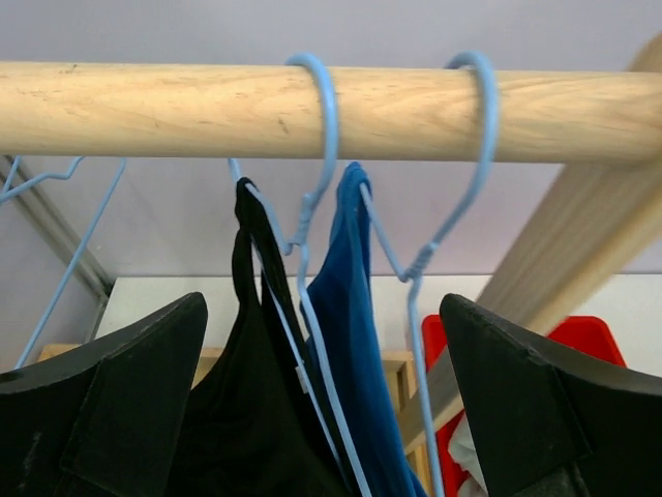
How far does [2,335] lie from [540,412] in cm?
67.2

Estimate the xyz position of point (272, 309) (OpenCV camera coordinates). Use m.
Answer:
(-0.047, 0.045, 0.317)

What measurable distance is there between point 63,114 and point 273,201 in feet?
1.609

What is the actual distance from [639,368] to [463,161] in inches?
29.42

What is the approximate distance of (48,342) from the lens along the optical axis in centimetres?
63.0

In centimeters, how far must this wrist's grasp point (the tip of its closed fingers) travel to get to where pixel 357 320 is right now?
13.7

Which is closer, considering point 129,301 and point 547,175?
point 547,175

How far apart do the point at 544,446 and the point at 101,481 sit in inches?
3.53

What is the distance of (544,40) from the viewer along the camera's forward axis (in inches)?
16.72

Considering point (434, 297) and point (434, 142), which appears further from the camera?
point (434, 297)

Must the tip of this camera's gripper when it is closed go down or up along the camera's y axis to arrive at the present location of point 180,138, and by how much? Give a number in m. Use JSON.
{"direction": "up", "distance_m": 0.053}

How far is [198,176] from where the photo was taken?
56.4 cm

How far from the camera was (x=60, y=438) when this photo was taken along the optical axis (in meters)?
0.068

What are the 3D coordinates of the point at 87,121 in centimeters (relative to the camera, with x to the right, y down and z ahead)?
(-7.1, -3.8, 11.6)

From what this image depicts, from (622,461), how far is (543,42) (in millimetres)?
482

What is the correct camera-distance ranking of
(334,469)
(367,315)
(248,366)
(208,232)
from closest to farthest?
(334,469), (367,315), (248,366), (208,232)

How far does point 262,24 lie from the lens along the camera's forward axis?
40.6 cm

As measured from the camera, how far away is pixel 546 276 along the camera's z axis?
18.7 centimetres

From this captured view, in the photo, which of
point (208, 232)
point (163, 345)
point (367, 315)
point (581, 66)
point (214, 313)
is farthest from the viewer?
point (214, 313)

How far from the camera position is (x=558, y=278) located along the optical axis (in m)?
0.179

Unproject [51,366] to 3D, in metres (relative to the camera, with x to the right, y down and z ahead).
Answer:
(-0.057, 0.023, 0.081)

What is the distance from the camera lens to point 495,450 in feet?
0.340

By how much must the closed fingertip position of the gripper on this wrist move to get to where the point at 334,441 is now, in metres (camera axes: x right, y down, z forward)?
(0.003, 0.095, 0.094)

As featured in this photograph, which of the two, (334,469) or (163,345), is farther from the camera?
(334,469)

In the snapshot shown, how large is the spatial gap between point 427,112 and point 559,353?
0.072 meters

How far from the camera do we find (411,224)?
2.144 feet

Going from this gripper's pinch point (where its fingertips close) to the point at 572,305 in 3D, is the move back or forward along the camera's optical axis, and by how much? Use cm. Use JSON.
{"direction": "forward", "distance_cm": 3.7}
